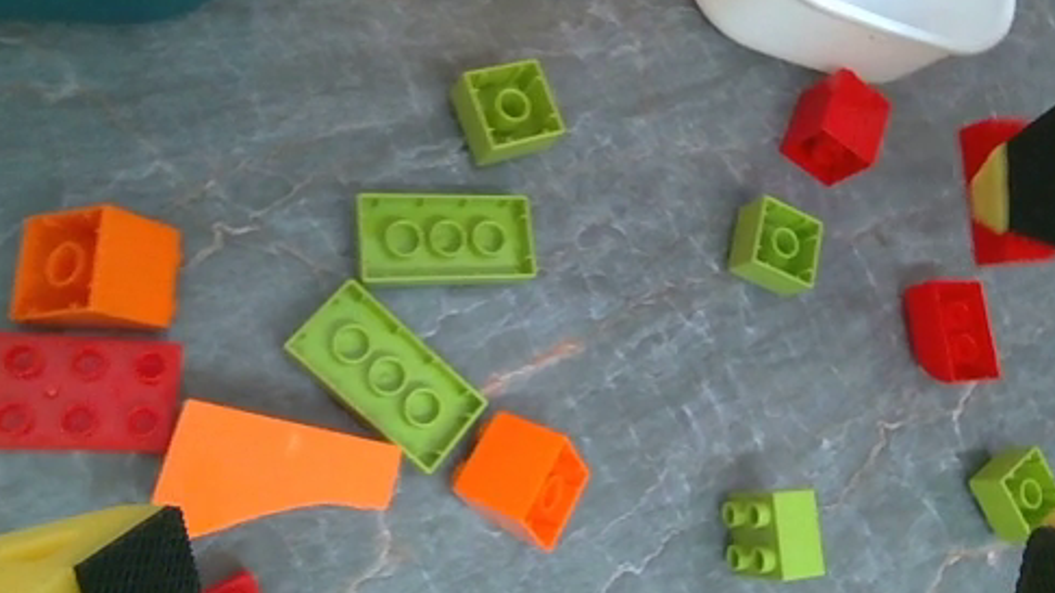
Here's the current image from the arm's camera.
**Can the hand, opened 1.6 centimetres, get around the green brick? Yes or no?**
no

